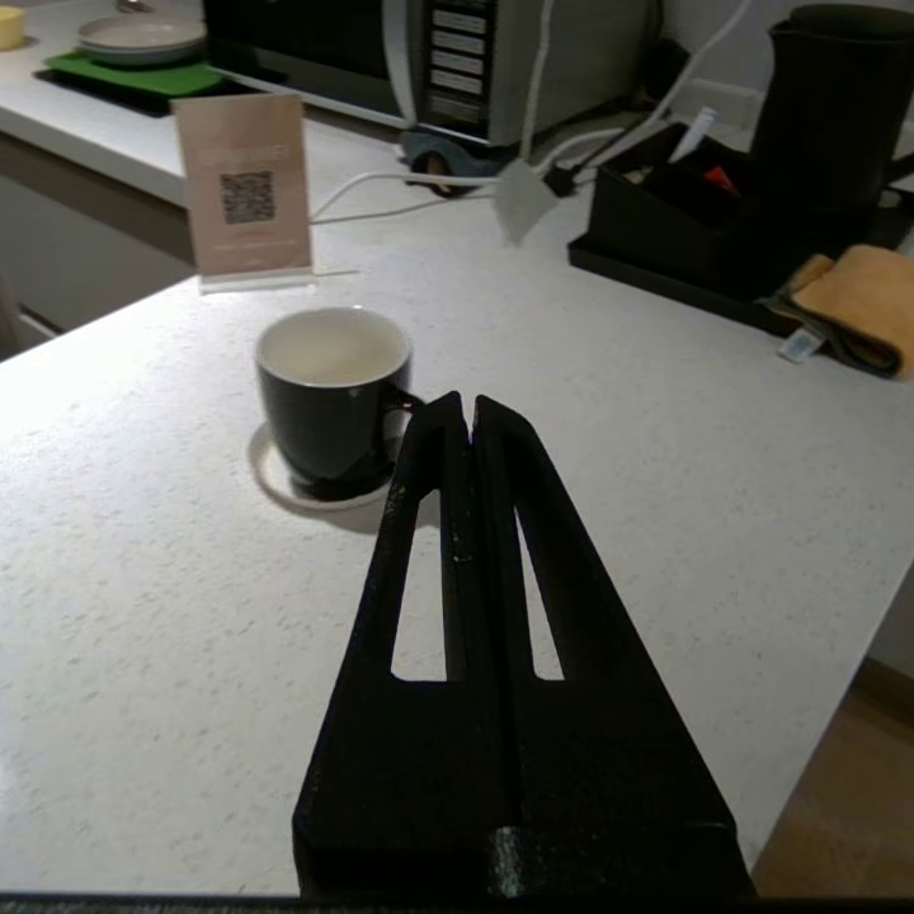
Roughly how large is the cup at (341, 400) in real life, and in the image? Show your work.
Real size ≈ 11.7 cm
Endpoints: (325, 309), (359, 494)
Size in pixels = √((359 − 325)² + (494 − 309)²) = 188 px
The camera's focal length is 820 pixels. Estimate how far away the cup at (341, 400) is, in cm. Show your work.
Distance = focal length × real size ÷ size in pixels = 820 × 11.7 ÷ 188 = 51.0 cm
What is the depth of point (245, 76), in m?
1.088
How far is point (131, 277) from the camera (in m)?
1.148
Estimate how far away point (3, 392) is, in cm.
59.7
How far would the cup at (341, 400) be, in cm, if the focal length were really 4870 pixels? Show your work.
Distance = focal length × real size ÷ size in pixels = 4870 × 11.7 ÷ 188 = 303.1 cm
